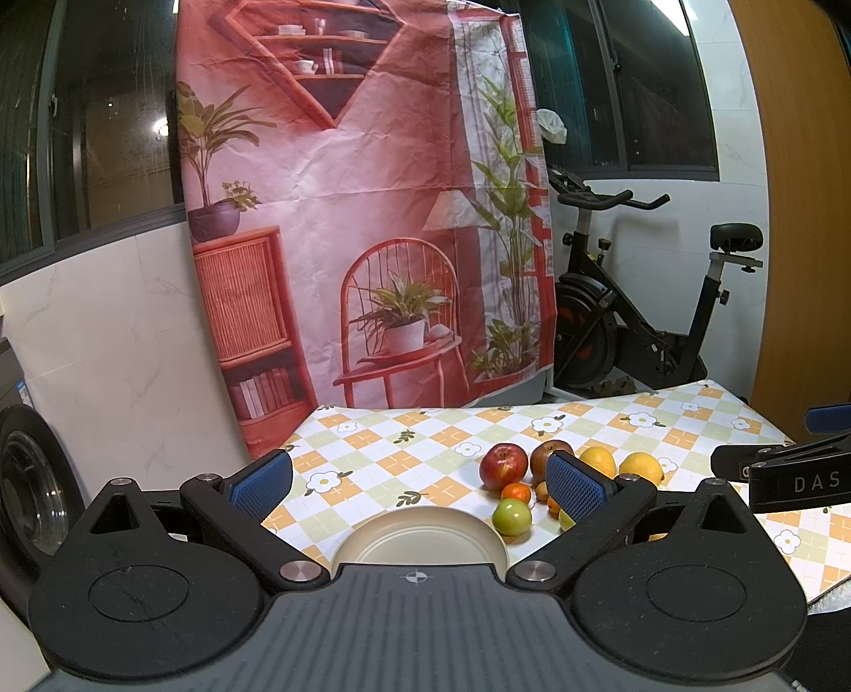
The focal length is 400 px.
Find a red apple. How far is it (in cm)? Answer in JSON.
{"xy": [503, 464], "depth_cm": 50.4}
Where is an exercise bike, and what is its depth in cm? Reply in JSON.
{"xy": [601, 332], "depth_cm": 149.3}
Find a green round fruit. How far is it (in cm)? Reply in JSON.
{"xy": [512, 517], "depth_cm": 43.0}
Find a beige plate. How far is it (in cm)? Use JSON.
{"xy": [420, 536], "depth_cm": 45.7}
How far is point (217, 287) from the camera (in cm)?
82.9
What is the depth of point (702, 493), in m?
0.08
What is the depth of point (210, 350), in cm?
110.2
